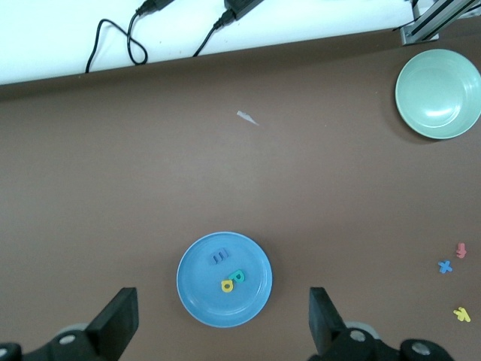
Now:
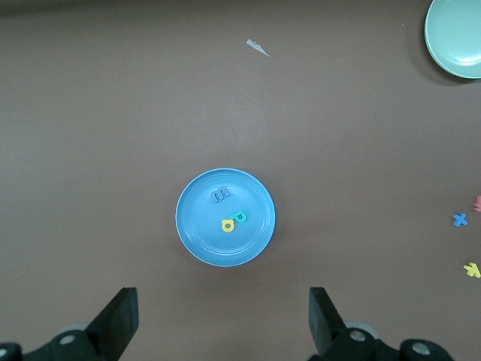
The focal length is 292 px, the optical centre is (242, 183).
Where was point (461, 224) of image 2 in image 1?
[447, 271]
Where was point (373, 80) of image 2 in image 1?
[354, 142]
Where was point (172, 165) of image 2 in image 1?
[171, 229]
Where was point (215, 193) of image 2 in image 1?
[214, 255]
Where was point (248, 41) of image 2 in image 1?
[238, 112]
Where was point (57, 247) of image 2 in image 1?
[58, 316]
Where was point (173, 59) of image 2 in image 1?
[170, 131]
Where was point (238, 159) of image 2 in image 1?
[234, 221]
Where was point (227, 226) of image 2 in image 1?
[226, 286]
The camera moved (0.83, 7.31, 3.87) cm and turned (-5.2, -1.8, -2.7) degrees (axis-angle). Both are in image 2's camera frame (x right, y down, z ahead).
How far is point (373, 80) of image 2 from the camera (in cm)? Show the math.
Match in image 1: (354, 142)
Lens distortion: small
Without the rotation = (354, 142) rotated by (5.2, 1.8, 2.7) degrees = (369, 120)
Shift in y = 120 − 80 = 40 px
Pixels from centre = 120 − 183 = -63 px
Depth = (focal length × move down − pixels from centre × move ahead) ÷ shift = (292 × 7.31 − (-63) × 3.87) ÷ 40 = (2134.52 − (-243.81)) ÷ 40 = 2378.33 ÷ 40 = 59.5 cm
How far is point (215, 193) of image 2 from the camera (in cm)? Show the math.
Match in image 1: (214, 255)
Lens distortion: small
Without the rotation = (214, 255) rotated by (5.2, 1.8, 2.7) degrees = (221, 226)
Shift in y = 226 − 193 = 33 px
Pixels from centre = 226 − 183 = 43 px
Depth = (focal length × move down − pixels from centre × move ahead) ÷ shift = (292 × 7.31 − 43 × 3.87) ÷ 33 = (2134.52 − 166.41) ÷ 33 = 1968.11 ÷ 33 = 59.6 cm
